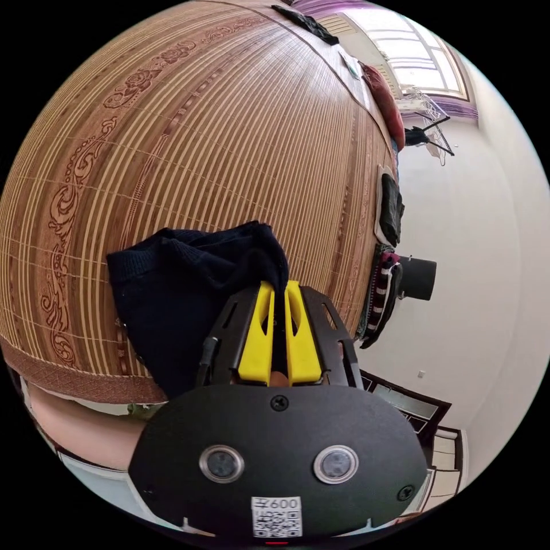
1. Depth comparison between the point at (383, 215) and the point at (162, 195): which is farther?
point at (383, 215)
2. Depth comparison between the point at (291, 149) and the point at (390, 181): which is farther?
point at (390, 181)
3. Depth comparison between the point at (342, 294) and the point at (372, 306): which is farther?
point at (372, 306)
